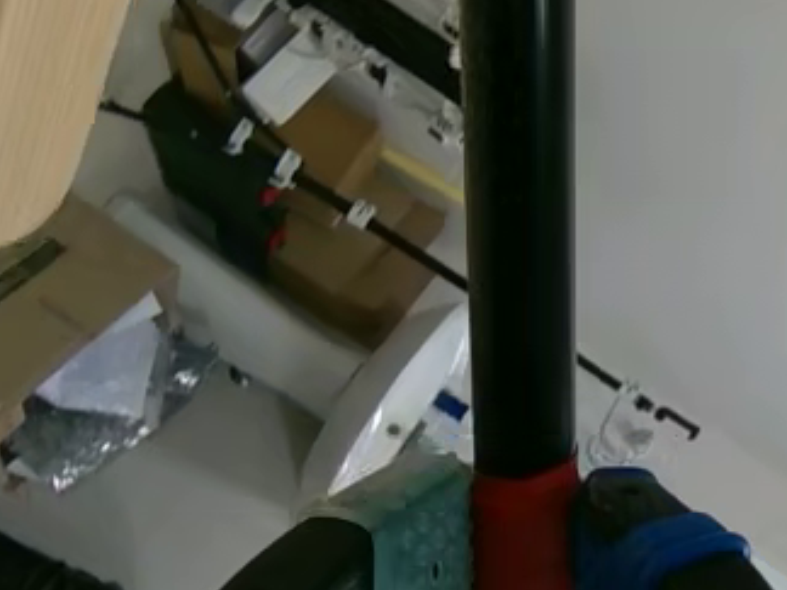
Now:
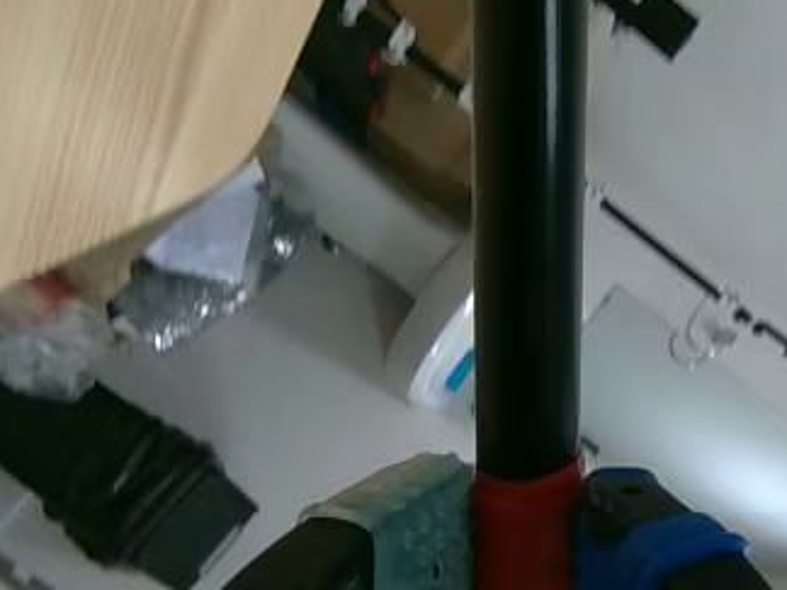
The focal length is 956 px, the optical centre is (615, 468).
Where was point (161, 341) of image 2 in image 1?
[60, 480]
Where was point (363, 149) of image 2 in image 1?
[264, 280]
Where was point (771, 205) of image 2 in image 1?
[669, 303]
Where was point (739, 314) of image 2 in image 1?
[640, 403]
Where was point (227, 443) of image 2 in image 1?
[135, 581]
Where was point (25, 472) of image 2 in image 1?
out of view
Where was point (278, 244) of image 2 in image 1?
[181, 376]
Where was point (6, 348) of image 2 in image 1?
out of view
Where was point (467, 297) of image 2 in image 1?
[377, 415]
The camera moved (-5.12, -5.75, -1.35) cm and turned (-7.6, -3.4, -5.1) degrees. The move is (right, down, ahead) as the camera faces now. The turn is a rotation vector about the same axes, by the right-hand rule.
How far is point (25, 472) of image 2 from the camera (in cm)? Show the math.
Same point in image 1: out of view, so can't triangulate
Estimated depth ≈ 192.4 cm
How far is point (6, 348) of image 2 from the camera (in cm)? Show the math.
Same point in image 1: out of view, so can't triangulate
Estimated depth ≈ 175.5 cm
